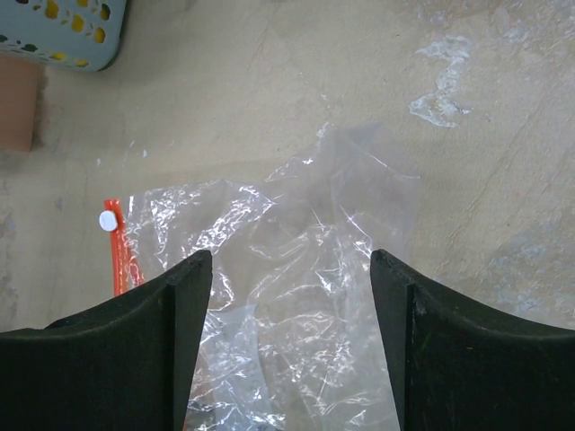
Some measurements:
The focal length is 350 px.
- depth check: pixel <48, 169> vs pixel <152, 376>, which is farther
- Pixel <48, 169>.
- What's the distance to pixel <325, 347> from the camera position in centimetres? Round it.
- Approx. 26 centimeters.
- What's the range from the camera to pixel <377, 82> in centimetres? Round it.
- Approx. 25 centimeters.
- In this picture, how far from the camera is pixel <491, 293> in centimetres? Round it.
- Approx. 22 centimeters.
- Is pixel <252, 211> or pixel <420, 220> the nearer one?
- Pixel <420, 220>.
- I want to know how far pixel <325, 347> is from pixel <252, 211>. Give it in centimetres. Round it.
- Approx. 12 centimeters.
